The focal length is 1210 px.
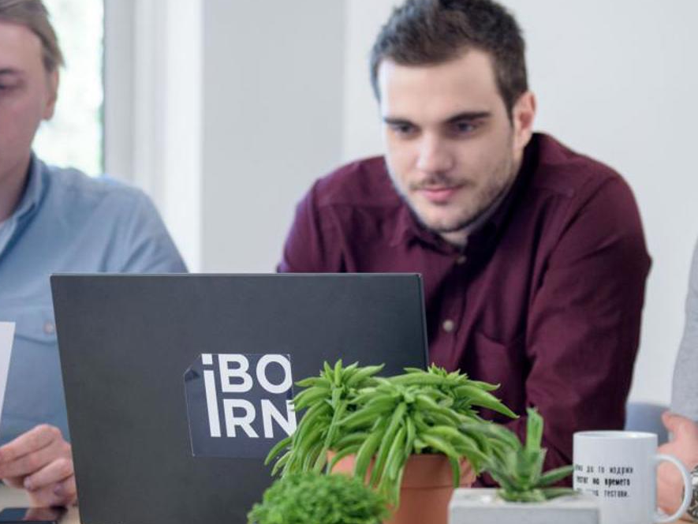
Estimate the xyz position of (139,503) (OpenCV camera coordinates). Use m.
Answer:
(-0.20, 0.23, 1.18)

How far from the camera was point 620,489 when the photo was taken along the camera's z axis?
1.20 meters

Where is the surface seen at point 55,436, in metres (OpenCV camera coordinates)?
(-0.37, 0.22, 1.52)

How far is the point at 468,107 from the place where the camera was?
2.11m

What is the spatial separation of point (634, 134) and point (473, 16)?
76 cm

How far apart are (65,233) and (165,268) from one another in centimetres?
19

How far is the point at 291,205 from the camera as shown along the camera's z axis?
10.5 feet

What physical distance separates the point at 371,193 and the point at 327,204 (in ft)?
0.28

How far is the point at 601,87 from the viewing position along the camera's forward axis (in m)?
2.86

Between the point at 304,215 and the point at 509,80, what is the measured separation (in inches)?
18.4

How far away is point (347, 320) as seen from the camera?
1086 millimetres

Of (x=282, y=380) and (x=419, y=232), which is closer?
(x=282, y=380)

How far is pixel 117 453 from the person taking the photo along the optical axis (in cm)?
118

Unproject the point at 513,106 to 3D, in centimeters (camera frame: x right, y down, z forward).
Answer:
(30, -28, 222)

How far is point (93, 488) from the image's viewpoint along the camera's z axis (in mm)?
1194

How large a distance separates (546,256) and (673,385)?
0.39 meters

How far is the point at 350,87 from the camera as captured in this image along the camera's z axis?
3293 millimetres

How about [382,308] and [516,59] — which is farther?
[516,59]

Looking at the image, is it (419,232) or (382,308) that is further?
(419,232)

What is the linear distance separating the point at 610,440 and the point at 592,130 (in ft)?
5.79

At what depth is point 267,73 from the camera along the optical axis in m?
3.15

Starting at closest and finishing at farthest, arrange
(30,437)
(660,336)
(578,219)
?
(30,437) < (578,219) < (660,336)

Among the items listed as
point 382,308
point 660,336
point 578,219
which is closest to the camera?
point 382,308
